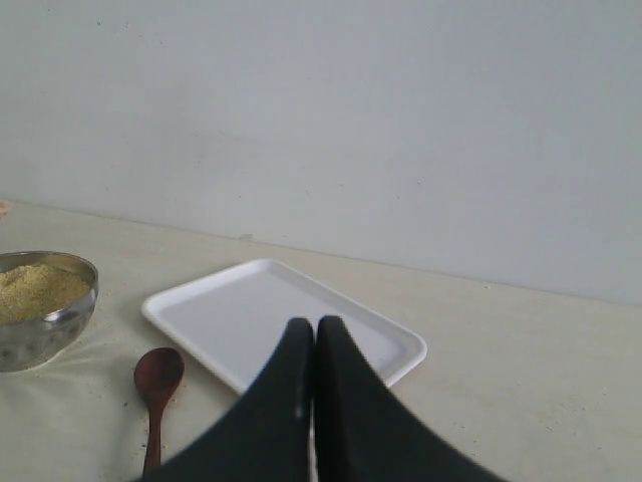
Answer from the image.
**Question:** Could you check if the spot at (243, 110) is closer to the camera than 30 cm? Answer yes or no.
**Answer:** No

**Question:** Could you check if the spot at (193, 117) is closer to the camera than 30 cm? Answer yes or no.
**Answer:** No

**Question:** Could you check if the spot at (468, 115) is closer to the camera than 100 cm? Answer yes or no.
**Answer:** Yes

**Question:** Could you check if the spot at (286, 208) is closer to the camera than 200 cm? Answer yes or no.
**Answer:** Yes

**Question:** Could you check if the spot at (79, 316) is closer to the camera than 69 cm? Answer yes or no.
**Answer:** Yes

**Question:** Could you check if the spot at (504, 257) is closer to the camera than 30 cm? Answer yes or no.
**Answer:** No

